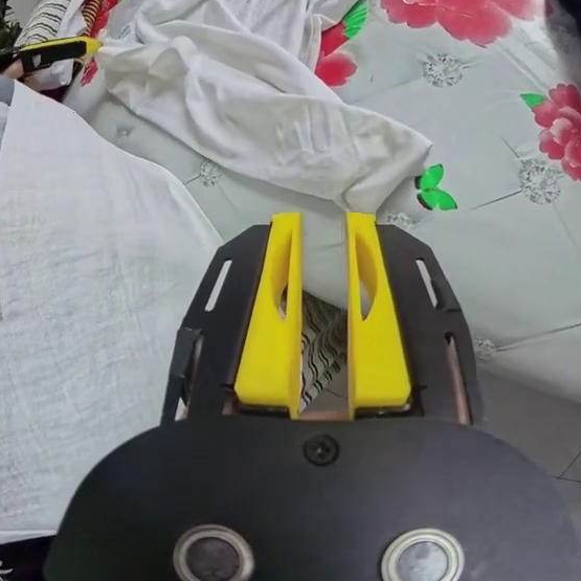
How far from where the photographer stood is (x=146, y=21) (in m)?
0.339

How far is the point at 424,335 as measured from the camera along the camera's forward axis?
0.072 metres

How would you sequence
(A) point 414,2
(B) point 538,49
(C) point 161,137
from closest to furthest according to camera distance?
(B) point 538,49 → (A) point 414,2 → (C) point 161,137

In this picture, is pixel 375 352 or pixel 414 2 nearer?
pixel 375 352

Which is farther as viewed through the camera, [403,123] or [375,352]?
[403,123]

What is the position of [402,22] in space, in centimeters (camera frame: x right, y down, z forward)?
(10.5, -24.2, 18.4)

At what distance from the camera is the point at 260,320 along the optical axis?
79mm

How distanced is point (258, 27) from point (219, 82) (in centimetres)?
8.3

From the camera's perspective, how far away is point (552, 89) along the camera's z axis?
141mm

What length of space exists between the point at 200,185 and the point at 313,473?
1.006 ft

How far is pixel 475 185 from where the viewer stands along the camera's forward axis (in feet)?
0.613

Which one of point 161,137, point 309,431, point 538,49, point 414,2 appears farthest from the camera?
point 161,137

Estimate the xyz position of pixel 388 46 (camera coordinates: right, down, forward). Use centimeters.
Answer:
(9.0, -21.7, 19.6)

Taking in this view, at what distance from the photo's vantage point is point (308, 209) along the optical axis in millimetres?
249

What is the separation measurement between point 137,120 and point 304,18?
277mm

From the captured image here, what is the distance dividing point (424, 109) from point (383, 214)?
96 millimetres

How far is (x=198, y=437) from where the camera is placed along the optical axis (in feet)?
0.179

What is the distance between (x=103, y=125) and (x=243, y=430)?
55.7cm

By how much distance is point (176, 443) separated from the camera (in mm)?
53

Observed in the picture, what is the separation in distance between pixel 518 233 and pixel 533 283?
0.129ft

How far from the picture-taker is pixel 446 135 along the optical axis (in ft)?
0.625

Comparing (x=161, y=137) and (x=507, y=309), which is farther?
(x=161, y=137)

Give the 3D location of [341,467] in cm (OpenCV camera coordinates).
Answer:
(0.9, 3.2, 4.9)
